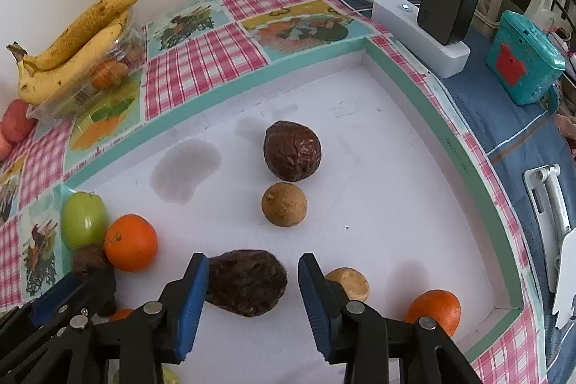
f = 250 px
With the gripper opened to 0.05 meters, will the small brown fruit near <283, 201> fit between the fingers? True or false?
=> true
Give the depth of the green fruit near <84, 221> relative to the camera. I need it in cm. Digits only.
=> 15.7
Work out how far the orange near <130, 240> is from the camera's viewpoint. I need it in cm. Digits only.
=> 14.4
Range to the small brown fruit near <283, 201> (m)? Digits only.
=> 0.136
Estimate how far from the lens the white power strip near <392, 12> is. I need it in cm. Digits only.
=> 17.7
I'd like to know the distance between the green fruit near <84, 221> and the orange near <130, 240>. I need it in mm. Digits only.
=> 51
